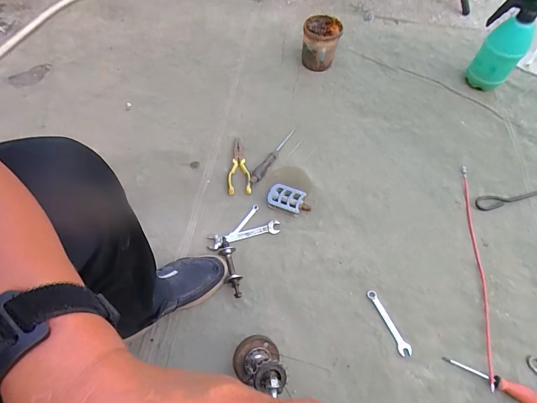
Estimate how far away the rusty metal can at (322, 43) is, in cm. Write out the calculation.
Edge pixels: (322, 14), (322, 71)
True size across the view: about 16.9 cm
Apparent size = 71 - 14 = 57 px
Focal length: about 330 px
Distance from the camera = focal length * true size / apparent size = 330 * 16.9 / 57 = 97.8 cm
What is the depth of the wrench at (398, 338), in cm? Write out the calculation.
Edge pixels: (367, 291), (410, 356)
True size across the view: about 16.5 cm
Apparent size = sqrt((410 - 367)^2 + (356 - 291)^2) = 78 px
Distance from the camera = focal length * true size / apparent size = 330 * 16.5 / 78 = 69.8 cm
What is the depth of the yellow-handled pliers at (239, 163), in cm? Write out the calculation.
Edge pixels: (237, 137), (250, 194)
True size across the view: about 15.8 cm
Apparent size = sqrt((250 - 237)^2 + (194 - 137)^2) = 58 px
Distance from the camera = focal length * true size / apparent size = 330 * 15.8 / 58 = 89.9 cm
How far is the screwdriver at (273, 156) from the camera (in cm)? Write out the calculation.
Edge pixels: (294, 131), (250, 177)
True size across the view: about 17.3 cm
Apparent size = sqrt((294 - 250)^2 + (177 - 131)^2) = 64 px
Distance from the camera = focal length * true size / apparent size = 330 * 17.3 / 64 = 89.2 cm
